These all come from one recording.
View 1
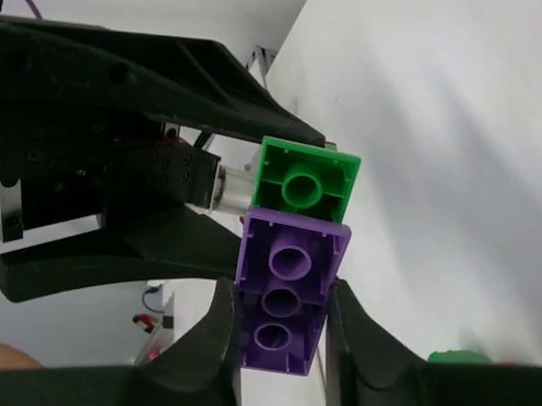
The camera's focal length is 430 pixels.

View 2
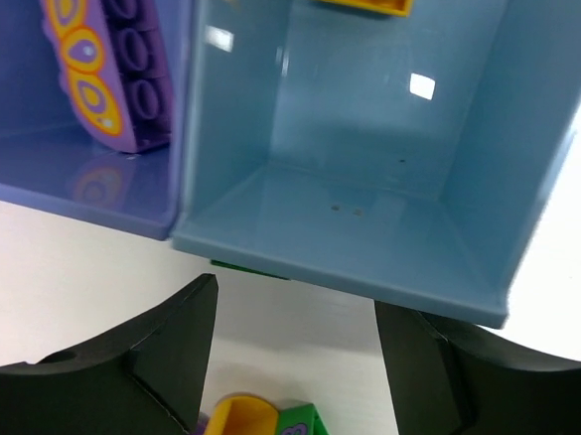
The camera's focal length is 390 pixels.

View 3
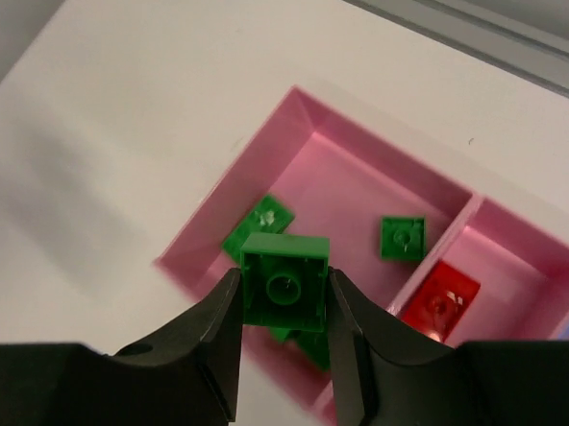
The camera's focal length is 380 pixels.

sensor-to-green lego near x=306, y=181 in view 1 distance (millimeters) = 135
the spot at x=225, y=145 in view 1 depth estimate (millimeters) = 846
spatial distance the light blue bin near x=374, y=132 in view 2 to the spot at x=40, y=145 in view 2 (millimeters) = 108
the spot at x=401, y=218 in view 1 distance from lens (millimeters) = 384
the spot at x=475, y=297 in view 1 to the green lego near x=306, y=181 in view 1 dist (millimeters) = 225
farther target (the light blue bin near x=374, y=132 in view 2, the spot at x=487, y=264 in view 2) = light blue bin near x=374, y=132 in view 2
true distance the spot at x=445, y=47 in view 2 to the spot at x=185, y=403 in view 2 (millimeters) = 136
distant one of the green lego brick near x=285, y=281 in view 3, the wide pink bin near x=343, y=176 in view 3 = wide pink bin
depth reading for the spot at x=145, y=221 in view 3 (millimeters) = 371
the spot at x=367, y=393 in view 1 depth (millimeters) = 42
